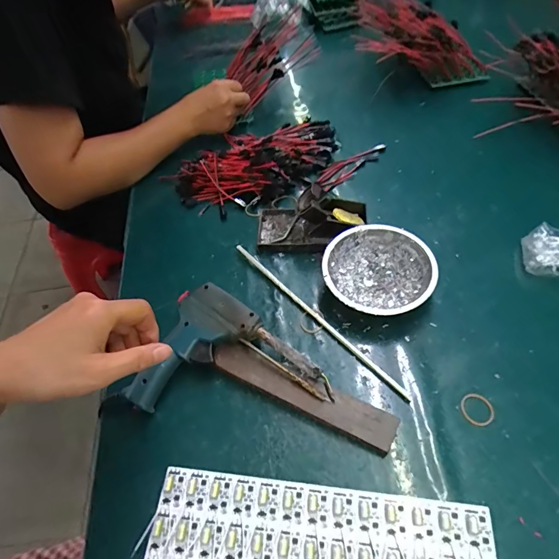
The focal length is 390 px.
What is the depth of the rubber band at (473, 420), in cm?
38.7
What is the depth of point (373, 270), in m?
0.449
